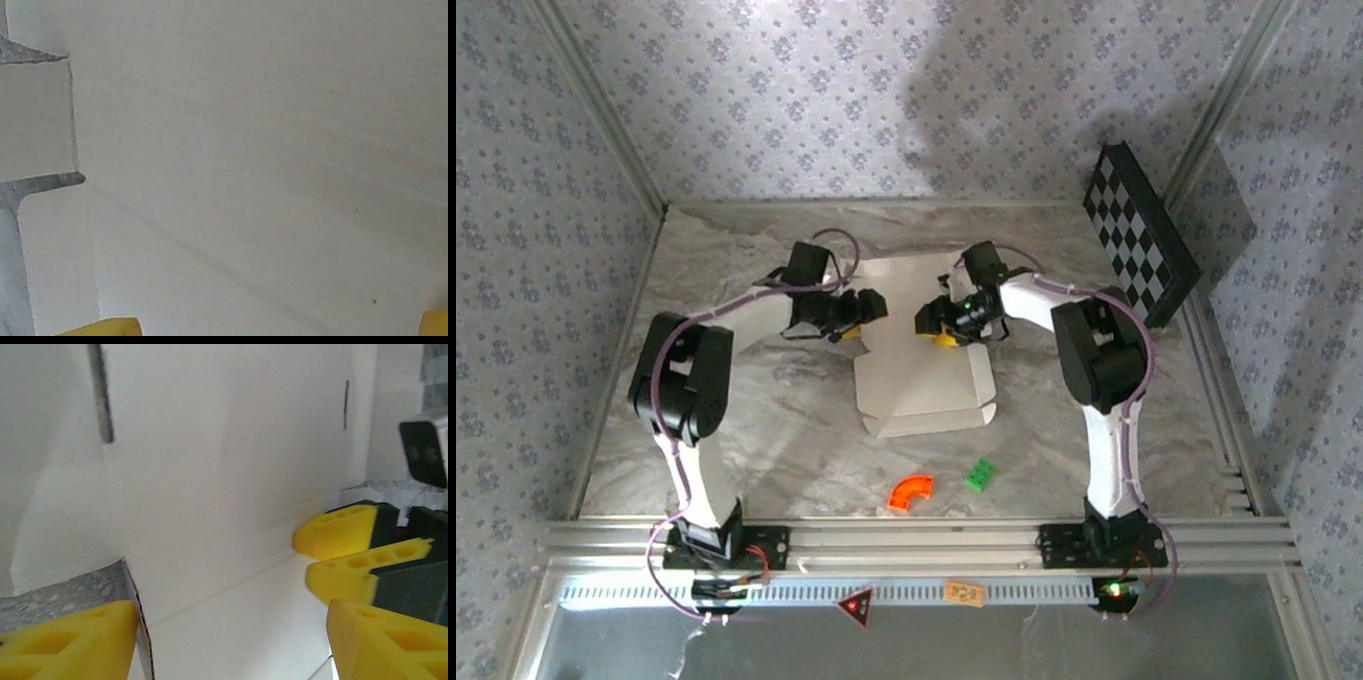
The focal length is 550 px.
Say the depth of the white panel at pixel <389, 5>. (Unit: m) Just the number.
0.084
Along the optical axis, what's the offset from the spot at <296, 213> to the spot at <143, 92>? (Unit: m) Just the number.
0.032
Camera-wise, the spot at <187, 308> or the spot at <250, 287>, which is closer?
spot at <250, 287>
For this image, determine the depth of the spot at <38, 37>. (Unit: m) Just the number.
0.186
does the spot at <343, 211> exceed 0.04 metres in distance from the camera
yes
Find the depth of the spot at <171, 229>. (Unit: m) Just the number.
0.152
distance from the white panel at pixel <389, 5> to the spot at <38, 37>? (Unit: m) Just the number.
0.135
